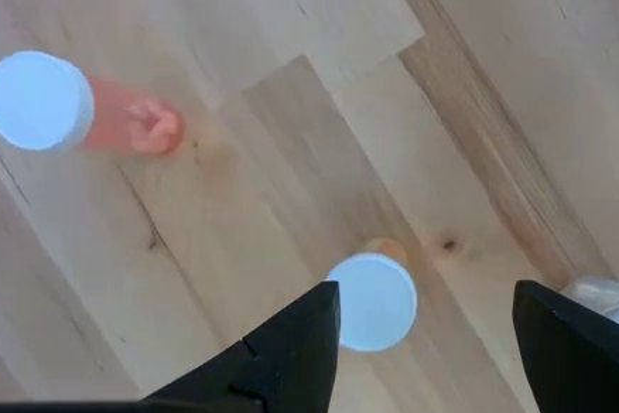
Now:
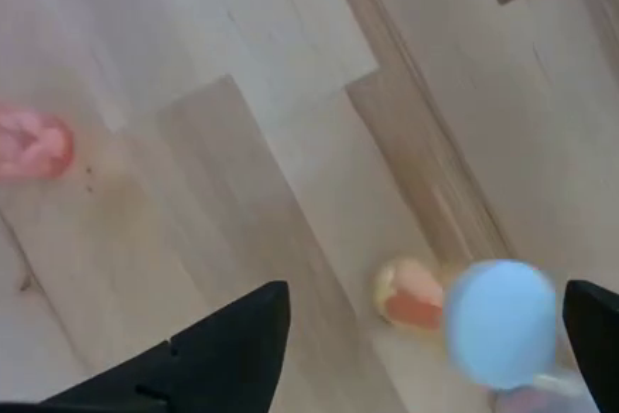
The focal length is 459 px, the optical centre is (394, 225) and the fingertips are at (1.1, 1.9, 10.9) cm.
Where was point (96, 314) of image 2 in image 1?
[209, 264]
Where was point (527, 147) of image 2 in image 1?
[561, 92]
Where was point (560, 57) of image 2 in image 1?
[582, 7]
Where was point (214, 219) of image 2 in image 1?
[300, 178]
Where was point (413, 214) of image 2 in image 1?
[466, 160]
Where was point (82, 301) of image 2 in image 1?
[197, 254]
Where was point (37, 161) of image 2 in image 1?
[159, 138]
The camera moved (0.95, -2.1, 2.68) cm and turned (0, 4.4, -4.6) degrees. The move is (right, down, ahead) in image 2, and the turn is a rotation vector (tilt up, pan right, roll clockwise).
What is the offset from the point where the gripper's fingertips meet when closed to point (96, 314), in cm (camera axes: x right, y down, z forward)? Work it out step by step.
In image 1: (209, 264)
Lens distortion: small
With the camera's turn undone = (209, 264) rotated by (0, -4.4, 4.6) degrees = (164, 248)
Disparity in x = 164 − 96 = 68 px
Pixels from centre = 164 − 394 = -230 px
Depth = (focal length × move right − pixels from centre × move ahead) / disparity = (459 × 0.95 − (-230) × 2.68) / 68 = (436.05 − (-616.4)) / 68 = 1052.45 / 68 = 15.5 cm
Right of the camera ≈ -10.2 cm
Down from the camera ≈ 3.1 cm
Offset = (right, down, depth) − fingertips = (-10.2, 3.1, 15.5) − (1.1, 1.9, 10.9) = (-11.3, 1.2, 4.6) cm
Would the fingertips close on that exact spot? no
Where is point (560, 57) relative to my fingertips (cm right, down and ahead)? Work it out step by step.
In image 1: (582, 7)
Lens distortion: small
With the camera's turn undone = (582, 7) rotated by (0, -4.4, 4.6) degrees = (558, 27)
Disparity in y = 27 − 57 = -30 px
Pixels from centre = 27 − 225 = -198 px
Depth = (focal length × move down − pixels from centre × move ahead) / disparity = (459 × (-2.1) − (-198) × 2.68) / (-30) = (-963.9 − (-530.64)) / (-30) = -433.26 / (-30) = 14.4 cm
Right of the camera = (x − centre x) × depth / focal length = (560 − 394) × 14.4 / 459 = 5.2 cm
Down from the camera = (y − centre y) × depth / focal length = (57 − 225) × 14.4 / 459 = -5.3 cm
Offset = (right, down, depth) − fingertips = (5.2, -5.3, 14.4) − (1.1, 1.9, 10.9) = (4.1, -7.2, 3.5) cm
Would the fingertips close on that exact spot? no
